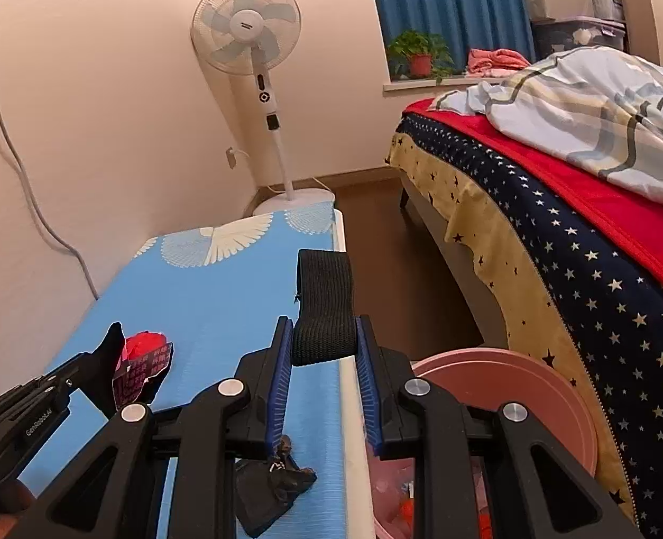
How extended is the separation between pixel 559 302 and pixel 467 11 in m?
2.284

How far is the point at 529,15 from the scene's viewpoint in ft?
4.790

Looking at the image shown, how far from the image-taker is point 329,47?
1.274 metres

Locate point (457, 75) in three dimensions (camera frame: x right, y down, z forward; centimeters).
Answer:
(73.8, -110.4, 153.3)

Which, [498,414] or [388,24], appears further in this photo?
[388,24]

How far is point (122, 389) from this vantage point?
19.5 cm

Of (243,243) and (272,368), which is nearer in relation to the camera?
(272,368)

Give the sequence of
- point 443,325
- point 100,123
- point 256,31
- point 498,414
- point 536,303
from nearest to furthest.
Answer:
point 498,414, point 536,303, point 100,123, point 443,325, point 256,31

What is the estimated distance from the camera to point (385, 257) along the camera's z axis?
111.4cm

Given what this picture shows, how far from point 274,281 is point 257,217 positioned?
0.241m

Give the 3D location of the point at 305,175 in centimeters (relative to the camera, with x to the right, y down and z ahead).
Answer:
(-13.5, -48.7, 163.6)

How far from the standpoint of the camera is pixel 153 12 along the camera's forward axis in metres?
0.663

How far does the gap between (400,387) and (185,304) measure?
45.4 centimetres

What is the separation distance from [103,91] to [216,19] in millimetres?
687

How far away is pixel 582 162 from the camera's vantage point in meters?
0.302

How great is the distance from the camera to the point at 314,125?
1.491 m

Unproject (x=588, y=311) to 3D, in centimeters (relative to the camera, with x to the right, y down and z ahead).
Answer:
(23.1, 4.2, 22.4)

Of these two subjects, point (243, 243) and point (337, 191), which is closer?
point (243, 243)

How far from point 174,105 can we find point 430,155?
78.7cm

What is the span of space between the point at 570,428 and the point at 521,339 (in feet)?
0.481

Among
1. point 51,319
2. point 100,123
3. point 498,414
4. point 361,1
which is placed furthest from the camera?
point 361,1

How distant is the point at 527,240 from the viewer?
339 millimetres

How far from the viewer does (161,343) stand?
0.364 m
